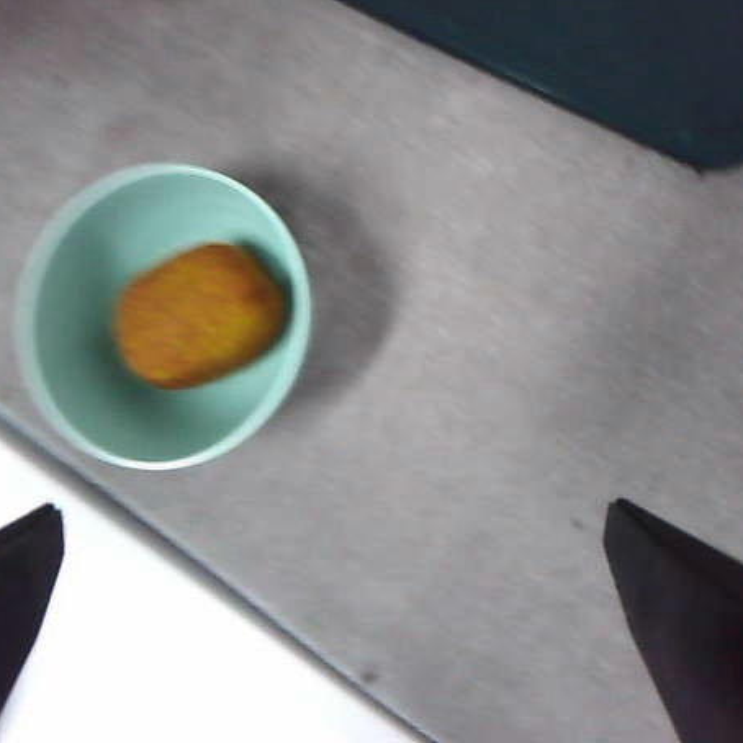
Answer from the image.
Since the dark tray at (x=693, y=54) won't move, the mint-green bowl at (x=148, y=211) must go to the right in the image to meet it.
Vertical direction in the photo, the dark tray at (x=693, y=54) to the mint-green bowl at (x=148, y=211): down.
